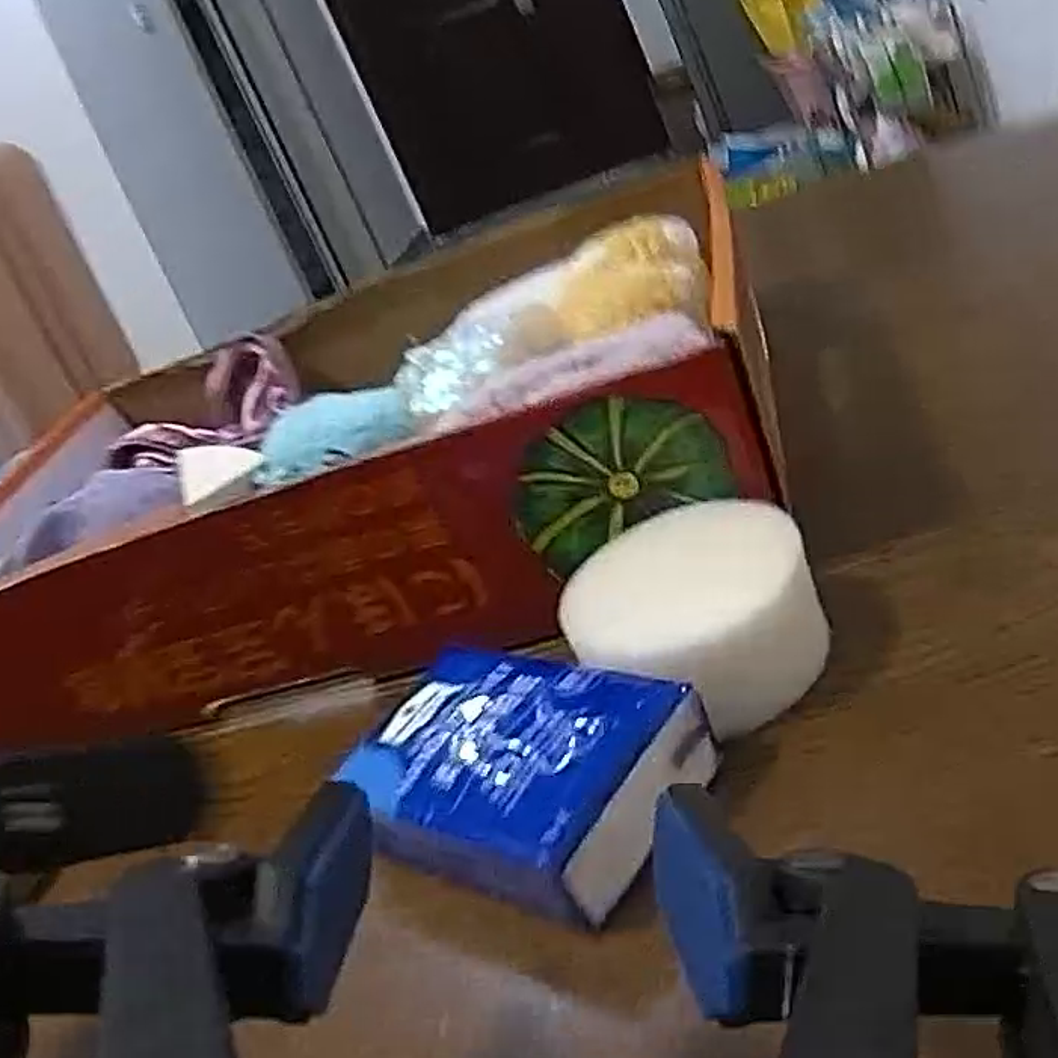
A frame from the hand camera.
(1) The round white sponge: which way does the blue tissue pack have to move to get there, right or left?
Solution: right
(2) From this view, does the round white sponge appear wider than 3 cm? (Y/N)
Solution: Y
